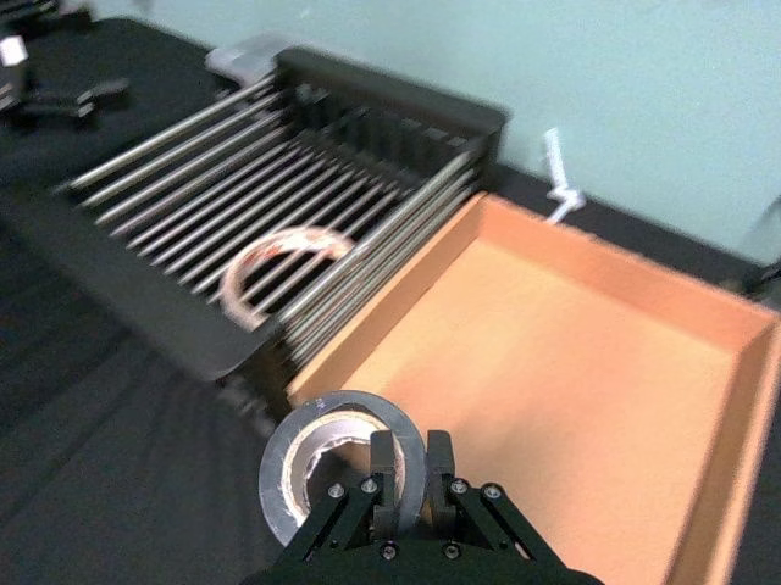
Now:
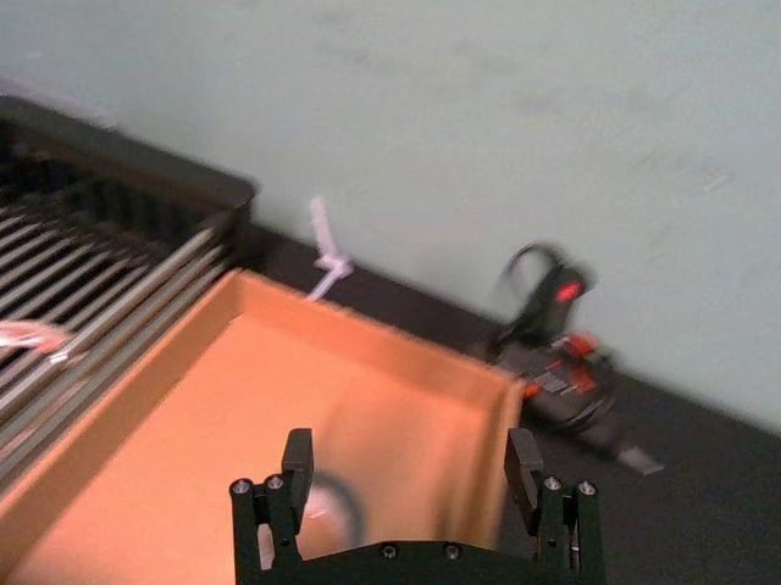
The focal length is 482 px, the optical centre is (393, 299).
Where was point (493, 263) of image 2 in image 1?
[759, 196]
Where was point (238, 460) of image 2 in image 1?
[477, 362]
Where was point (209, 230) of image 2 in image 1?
[465, 154]
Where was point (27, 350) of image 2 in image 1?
[315, 253]
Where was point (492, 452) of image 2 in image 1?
[753, 388]
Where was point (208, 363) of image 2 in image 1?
[452, 278]
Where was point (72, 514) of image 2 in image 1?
[354, 382]
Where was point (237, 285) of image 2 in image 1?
[481, 208]
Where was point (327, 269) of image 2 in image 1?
[560, 201]
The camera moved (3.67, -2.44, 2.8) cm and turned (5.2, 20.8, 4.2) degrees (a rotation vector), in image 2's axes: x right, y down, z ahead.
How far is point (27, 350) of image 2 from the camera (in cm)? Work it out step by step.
In image 1: (315, 253)
Lens distortion: small
Without the rotation = (315, 253) rotated by (-5.2, -20.8, -4.2) degrees = (114, 308)
Shift in x = 114 - 27 = 87 px
Pixels from centre = 114 - 393 = -279 px
Depth = (focal length × move right - pixels from centre × move ahead) / shift = (482 × 3.67 - (-279) × 2.8) / 87 = (1768.94 - (-781.2)) / 87 = 2550.14 / 87 = 29.3 cm
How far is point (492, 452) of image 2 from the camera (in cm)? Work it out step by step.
In image 1: (753, 388)
Lens distortion: small
Without the rotation = (753, 388) rotated by (-5.2, -20.8, -4.2) degrees = (540, 398)
Shift in y = 398 - 452 = -54 px
Pixels from centre = 398 - 299 = 99 px
Depth = (focal length × move down - pixels from centre × move ahead) / shift = (482 × (-2.44) - 99 × 2.8) / (-54) = (-1176.08 - 277.2) / (-54) = -1453.28 / (-54) = 26.9 cm
